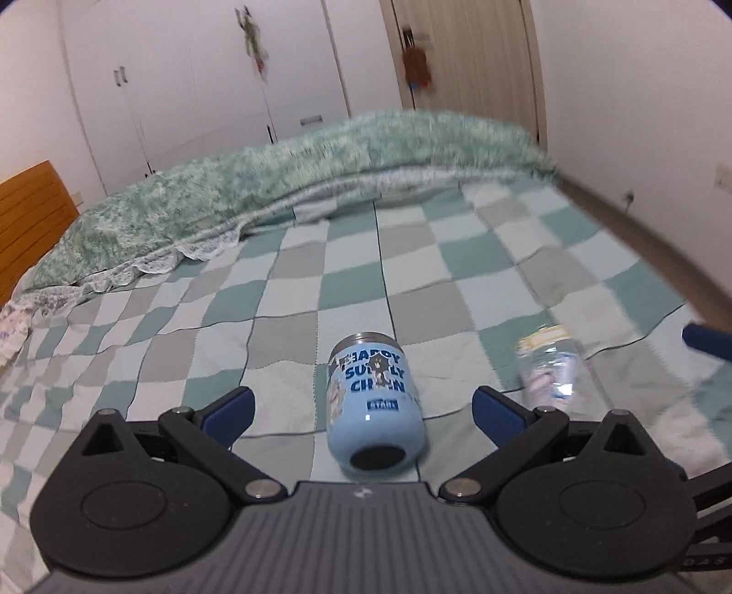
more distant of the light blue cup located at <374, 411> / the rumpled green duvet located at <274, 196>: rumpled green duvet
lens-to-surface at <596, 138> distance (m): 1.347
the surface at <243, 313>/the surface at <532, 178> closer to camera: surface at <243, 313>
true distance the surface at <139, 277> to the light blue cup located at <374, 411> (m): 0.749
